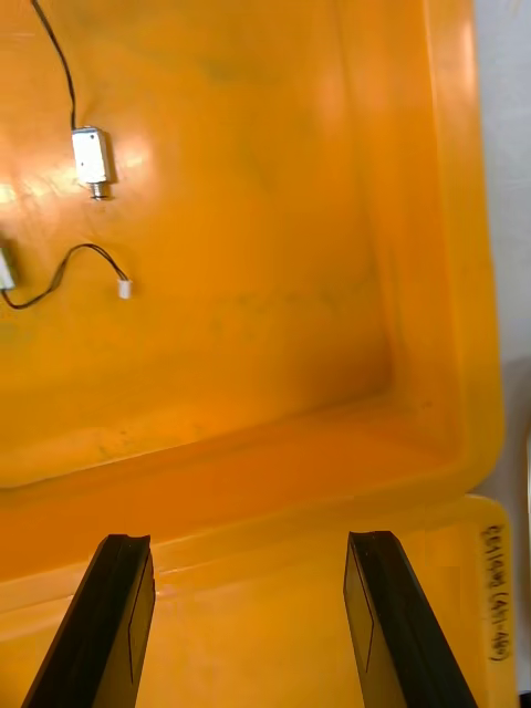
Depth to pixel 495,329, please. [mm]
159 mm.

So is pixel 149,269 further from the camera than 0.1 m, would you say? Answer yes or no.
Yes.

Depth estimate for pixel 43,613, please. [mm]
182 mm.

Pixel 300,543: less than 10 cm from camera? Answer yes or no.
No.

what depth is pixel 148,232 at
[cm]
19.9 cm.

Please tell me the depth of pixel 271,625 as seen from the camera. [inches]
11.0 in.

